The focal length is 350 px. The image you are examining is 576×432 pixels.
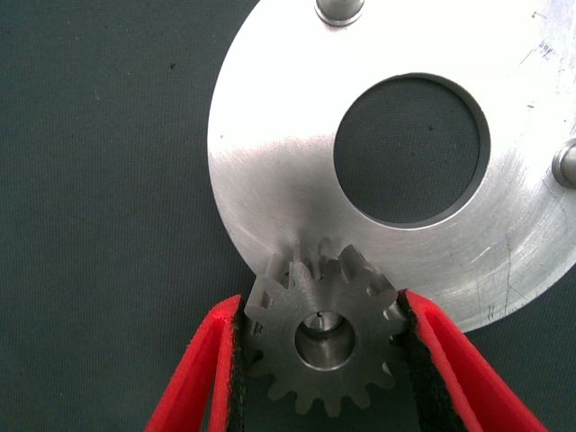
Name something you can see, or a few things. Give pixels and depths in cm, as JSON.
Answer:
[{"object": "flat round silver carrier plate", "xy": [271, 172], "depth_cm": 12.2}, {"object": "darker steel toothed gear", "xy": [323, 337], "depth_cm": 9.1}]

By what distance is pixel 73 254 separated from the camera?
14.0 centimetres

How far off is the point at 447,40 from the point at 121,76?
111 millimetres

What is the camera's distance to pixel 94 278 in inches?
5.58

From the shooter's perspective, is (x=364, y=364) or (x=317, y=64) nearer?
(x=364, y=364)

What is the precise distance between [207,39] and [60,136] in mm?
66

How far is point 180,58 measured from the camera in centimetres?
11.9

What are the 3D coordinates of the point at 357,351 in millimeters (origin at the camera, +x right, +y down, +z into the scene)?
(16, 31, 84)

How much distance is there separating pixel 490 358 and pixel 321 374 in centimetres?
9.1

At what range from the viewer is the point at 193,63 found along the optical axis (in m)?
0.119

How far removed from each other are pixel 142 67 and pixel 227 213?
0.059 metres

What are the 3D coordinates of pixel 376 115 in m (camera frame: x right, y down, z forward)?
(0.030, -0.037, 0.119)

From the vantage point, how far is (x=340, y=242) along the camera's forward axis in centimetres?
12.6

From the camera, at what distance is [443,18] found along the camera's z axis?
10.6 centimetres

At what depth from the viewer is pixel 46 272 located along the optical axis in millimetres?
143

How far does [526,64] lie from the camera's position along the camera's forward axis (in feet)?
0.356

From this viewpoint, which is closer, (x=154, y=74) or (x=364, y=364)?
(x=364, y=364)
